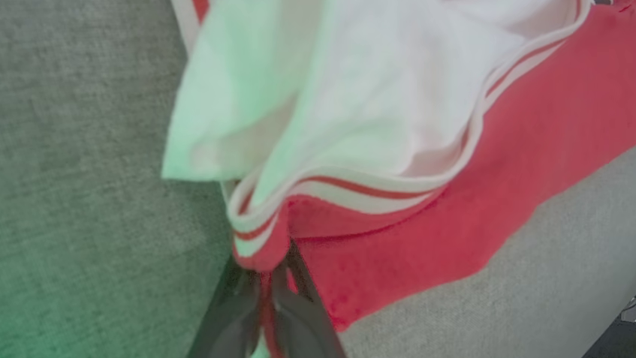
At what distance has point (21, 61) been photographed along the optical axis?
70 mm

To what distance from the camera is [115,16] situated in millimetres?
80

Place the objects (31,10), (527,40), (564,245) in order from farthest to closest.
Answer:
(564,245)
(527,40)
(31,10)

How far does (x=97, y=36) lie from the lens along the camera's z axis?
7.8 cm

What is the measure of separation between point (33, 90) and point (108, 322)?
0.182 feet

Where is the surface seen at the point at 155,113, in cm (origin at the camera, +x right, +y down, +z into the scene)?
(-3.9, -1.6, 8.5)

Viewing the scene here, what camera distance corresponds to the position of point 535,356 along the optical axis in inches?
8.08

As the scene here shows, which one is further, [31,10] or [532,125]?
[532,125]

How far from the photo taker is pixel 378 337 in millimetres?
134

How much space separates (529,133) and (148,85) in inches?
6.07

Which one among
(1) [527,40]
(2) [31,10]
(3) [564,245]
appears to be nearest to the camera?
(2) [31,10]

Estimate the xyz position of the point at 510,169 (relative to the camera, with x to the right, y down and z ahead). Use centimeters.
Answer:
(7.6, -0.4, 15.7)

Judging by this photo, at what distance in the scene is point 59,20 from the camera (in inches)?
2.89

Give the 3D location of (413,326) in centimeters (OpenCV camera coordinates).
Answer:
(3.6, 5.6, 14.5)

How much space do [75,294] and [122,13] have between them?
0.066 m

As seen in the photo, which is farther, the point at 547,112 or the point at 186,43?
the point at 547,112

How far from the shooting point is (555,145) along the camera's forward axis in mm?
178

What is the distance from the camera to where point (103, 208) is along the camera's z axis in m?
0.079

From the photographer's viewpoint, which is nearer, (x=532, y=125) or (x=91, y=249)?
(x=91, y=249)

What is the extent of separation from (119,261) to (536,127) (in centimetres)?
17.1

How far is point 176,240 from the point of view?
8.9 cm

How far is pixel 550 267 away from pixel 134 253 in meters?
0.207

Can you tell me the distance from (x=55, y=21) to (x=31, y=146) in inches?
1.11
